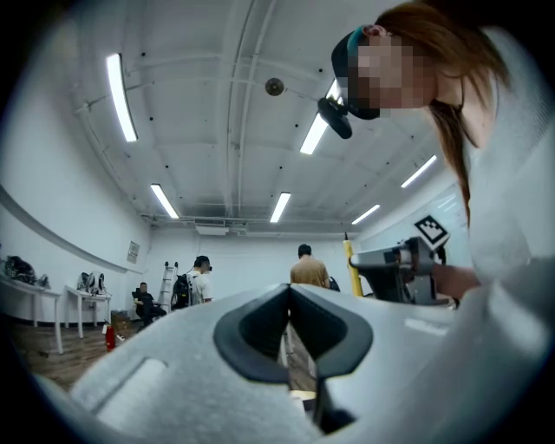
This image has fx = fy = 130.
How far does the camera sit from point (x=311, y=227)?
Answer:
Around 439.2 centimetres.
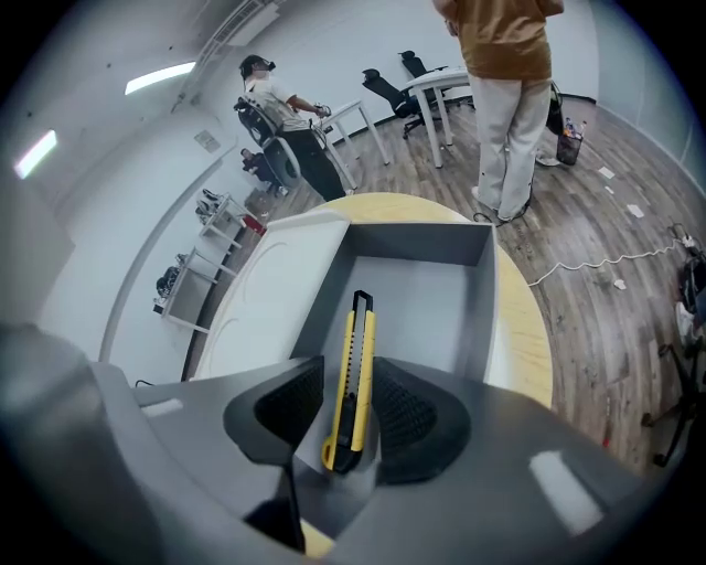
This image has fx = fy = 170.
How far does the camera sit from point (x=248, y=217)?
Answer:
Around 197.1 centimetres.
